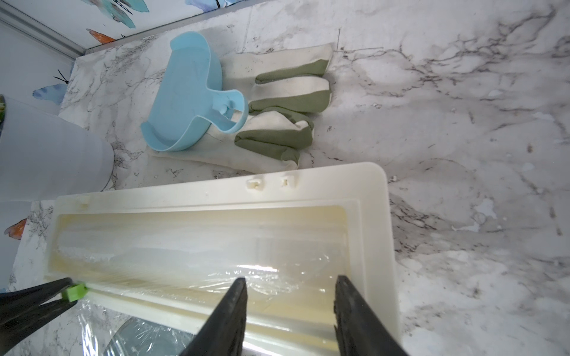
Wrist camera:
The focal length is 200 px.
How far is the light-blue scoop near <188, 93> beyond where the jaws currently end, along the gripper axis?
22.0 cm.
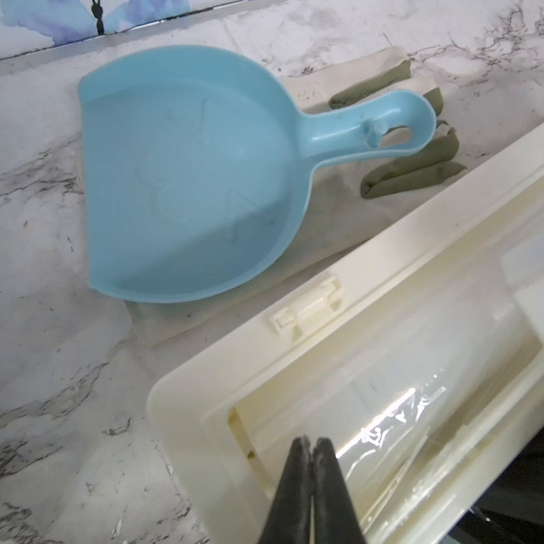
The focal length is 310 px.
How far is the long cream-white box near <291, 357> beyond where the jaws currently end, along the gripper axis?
1.6 cm.
